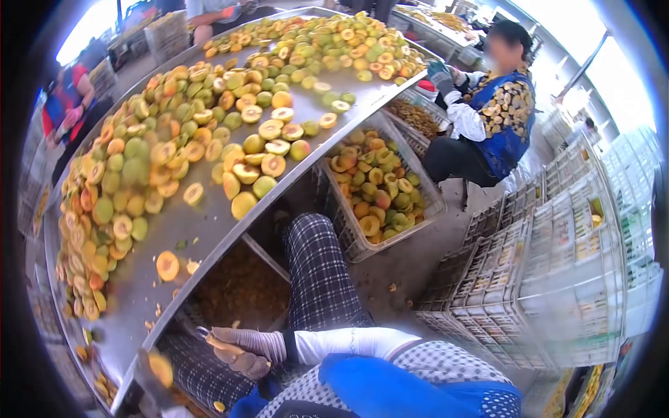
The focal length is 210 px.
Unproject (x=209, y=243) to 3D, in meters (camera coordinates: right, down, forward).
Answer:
(-0.317, 0.070, 0.431)

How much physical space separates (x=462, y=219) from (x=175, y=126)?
133.0cm

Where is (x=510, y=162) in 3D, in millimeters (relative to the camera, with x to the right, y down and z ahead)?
(753, -233, 724)

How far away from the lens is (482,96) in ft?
2.13

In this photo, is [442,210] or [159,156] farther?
[442,210]

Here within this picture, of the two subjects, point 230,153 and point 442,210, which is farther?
point 442,210

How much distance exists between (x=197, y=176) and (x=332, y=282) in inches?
18.19

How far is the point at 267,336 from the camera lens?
298mm

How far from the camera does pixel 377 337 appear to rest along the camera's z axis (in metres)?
0.32

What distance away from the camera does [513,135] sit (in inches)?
24.10

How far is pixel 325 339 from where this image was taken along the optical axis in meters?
0.32

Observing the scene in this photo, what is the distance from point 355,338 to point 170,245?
1.564ft

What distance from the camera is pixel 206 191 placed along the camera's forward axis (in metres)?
0.47

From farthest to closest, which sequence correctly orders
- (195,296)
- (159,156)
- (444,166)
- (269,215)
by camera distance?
(269,215) > (444,166) > (195,296) > (159,156)

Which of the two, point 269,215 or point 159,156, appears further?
point 269,215

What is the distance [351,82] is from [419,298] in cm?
98.9

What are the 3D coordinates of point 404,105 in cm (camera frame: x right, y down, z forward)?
(33.3, -59.3, 102.8)

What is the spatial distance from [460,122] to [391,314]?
0.82 meters

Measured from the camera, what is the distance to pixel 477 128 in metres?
0.63

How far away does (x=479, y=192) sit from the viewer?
3.779 ft

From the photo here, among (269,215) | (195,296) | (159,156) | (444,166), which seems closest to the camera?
(159,156)

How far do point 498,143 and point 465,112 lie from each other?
0.20 m

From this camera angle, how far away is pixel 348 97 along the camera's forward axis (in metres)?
0.64
